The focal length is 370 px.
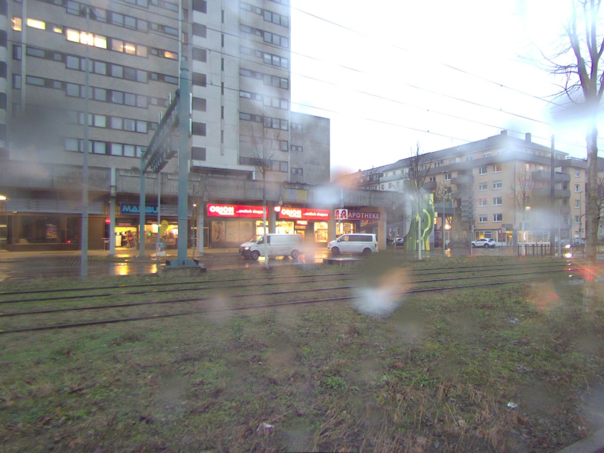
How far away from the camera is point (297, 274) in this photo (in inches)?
494

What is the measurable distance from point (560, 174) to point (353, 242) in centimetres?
2918

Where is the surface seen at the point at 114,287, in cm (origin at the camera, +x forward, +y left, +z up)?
(965, 475, -149)

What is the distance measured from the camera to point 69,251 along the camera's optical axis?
29.5 m

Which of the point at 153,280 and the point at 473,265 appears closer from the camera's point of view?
the point at 153,280

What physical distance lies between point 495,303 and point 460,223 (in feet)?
216

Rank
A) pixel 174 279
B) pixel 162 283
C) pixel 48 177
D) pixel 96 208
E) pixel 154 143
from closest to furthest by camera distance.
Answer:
pixel 162 283, pixel 174 279, pixel 154 143, pixel 48 177, pixel 96 208

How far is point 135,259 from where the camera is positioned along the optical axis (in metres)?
25.5

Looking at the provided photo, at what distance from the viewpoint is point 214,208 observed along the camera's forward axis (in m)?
35.0

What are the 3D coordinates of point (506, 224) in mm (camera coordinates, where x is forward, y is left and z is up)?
(61040, -34465, 357)

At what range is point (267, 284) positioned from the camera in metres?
10.1

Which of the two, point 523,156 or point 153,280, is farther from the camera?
point 523,156

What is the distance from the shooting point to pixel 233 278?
37.0 ft

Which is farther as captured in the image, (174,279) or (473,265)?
(473,265)

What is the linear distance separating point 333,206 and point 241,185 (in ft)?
36.8

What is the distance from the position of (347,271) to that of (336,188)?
26670 millimetres

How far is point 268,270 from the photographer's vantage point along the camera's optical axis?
14.9 m

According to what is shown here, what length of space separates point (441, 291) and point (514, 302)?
64.7 inches

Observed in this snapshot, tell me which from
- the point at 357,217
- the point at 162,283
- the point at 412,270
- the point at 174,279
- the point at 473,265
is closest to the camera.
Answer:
the point at 162,283

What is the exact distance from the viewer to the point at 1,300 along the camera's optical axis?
779 cm

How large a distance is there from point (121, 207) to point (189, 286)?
82.0 ft

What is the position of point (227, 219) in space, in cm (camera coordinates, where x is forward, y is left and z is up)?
(4150, 815, 77)

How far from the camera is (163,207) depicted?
3317 centimetres
